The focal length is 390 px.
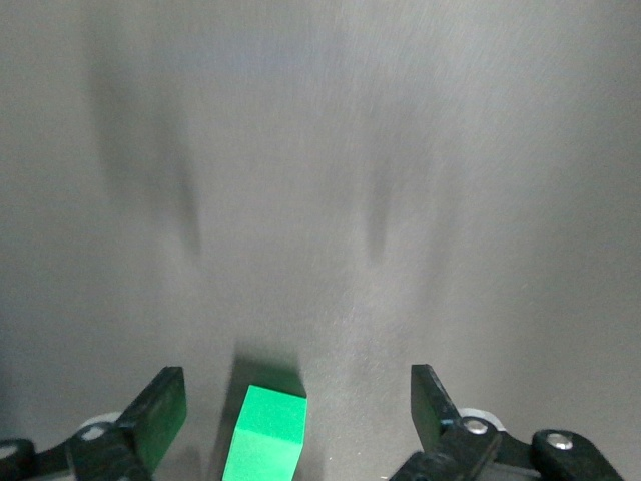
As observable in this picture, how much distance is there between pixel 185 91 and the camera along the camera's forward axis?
0.593 feet

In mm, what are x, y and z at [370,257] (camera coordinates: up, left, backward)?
(-6, -24, -201)

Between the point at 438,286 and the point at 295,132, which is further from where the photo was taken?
the point at 438,286

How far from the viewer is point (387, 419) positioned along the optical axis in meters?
0.230

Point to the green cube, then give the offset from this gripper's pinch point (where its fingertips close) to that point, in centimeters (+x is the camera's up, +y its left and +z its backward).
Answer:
(265, 438), offset (-3.2, 1.8, -2.3)

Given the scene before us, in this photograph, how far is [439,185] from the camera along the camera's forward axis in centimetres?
19.0

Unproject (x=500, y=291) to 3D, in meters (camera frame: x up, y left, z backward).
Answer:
(-0.024, -0.093, -0.204)

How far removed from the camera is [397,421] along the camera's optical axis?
23.0cm

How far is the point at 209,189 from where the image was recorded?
0.636 feet

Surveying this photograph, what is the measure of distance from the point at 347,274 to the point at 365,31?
0.115m

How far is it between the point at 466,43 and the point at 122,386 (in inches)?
10.19

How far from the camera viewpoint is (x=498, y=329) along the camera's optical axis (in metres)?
0.211

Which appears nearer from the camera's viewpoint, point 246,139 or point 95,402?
point 246,139

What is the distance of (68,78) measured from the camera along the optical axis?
7.11 inches

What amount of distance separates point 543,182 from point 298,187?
4.70 inches

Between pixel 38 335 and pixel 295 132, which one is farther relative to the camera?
pixel 38 335

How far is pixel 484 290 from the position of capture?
0.205 metres

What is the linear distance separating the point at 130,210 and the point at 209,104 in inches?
2.69
